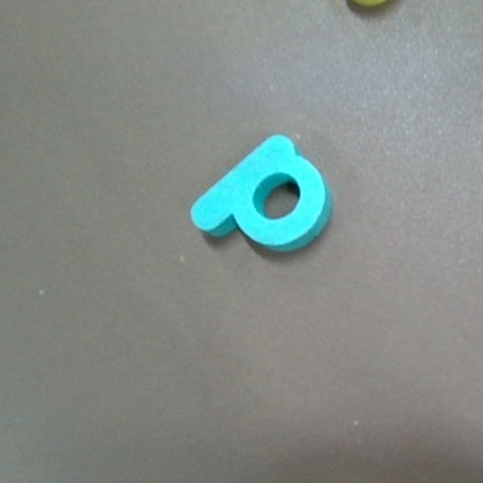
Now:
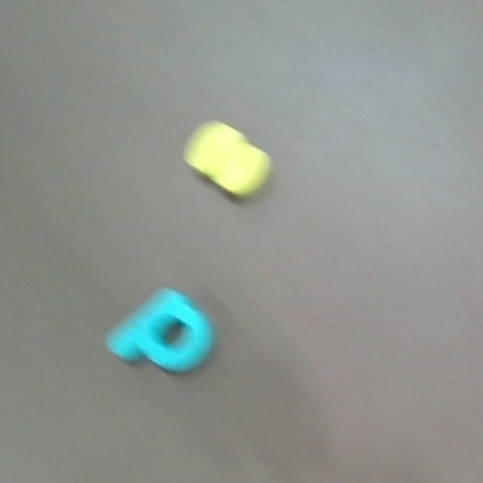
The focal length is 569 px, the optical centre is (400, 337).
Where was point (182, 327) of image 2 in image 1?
[290, 187]
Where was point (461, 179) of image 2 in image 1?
out of view
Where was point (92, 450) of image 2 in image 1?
[161, 365]
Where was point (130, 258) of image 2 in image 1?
[217, 96]
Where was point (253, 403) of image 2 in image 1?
[388, 302]
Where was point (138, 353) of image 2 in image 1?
[230, 226]
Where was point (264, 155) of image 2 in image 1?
out of view
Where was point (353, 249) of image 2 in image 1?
out of view
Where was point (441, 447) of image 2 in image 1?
out of view
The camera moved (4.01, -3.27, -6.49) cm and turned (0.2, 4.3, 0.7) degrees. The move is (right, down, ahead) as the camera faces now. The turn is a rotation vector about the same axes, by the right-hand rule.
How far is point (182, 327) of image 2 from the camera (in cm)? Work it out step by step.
Same point in image 1: (290, 187)
Lens distortion: small
Without the rotation = (290, 187) rotated by (-0.2, -4.3, -0.7) degrees = (243, 188)
Parallax in y = 188 - 327 = -139 px
Pixels from centre = 188 - 337 = -149 px
Depth = (focal length * move down - pixels from centre * move ahead) / parallax = (569 * (-3.27) - (-149) * (-6.49)) / (-139) = (-1860.63 - 967.01) / (-139) = -2827.64 / (-139) = 20.3 cm
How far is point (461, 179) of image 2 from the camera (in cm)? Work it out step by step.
Same point in image 1: out of view, so can't triangulate
Depth by eye ~ 21.4 cm
